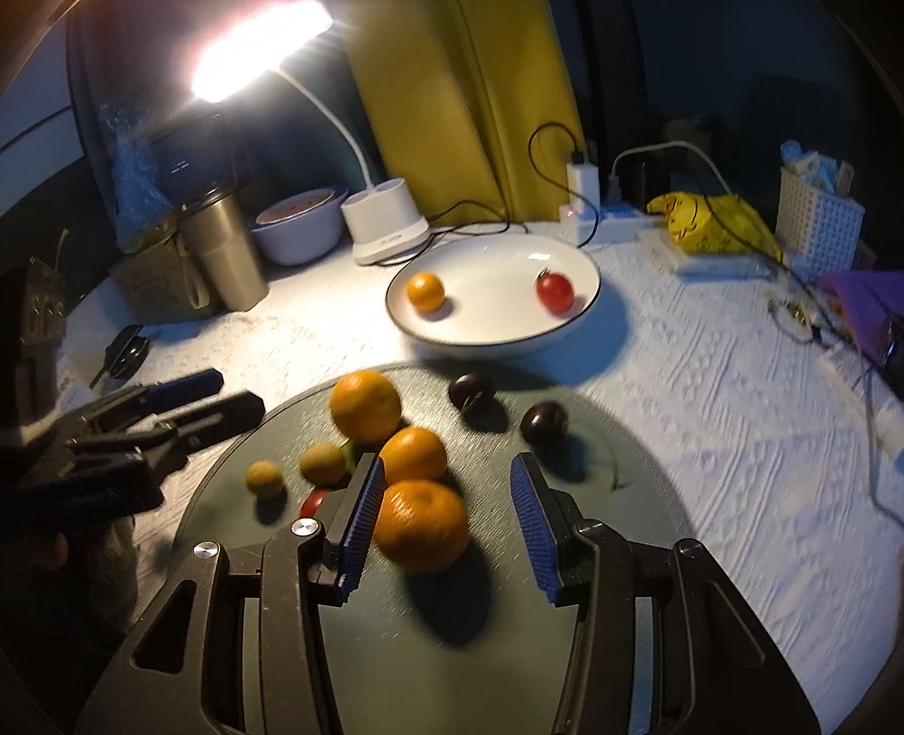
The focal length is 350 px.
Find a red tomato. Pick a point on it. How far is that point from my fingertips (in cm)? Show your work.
Where the fingertips would meet: at (451, 466), depth ≈ 12.9 cm
Red tomato: at (554, 291), depth ≈ 25.1 cm
Forward = object depth − fingertip depth = 25.1 − 12.9 = 12.2 cm
Right of the fingertips ≈ 7.9 cm
Down from the fingertips ≈ -9.6 cm
Total distance = √(forward² + right² + down²) = √(12.2² + 7.9² + (-9.6)²) = 17.4 cm
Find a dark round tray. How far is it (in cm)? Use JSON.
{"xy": [565, 615], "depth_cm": 11.8}
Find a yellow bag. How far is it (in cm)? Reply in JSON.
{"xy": [712, 224], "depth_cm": 23.7}
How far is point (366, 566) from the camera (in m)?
0.153
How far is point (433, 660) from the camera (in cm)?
11.4
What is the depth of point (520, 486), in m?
0.110
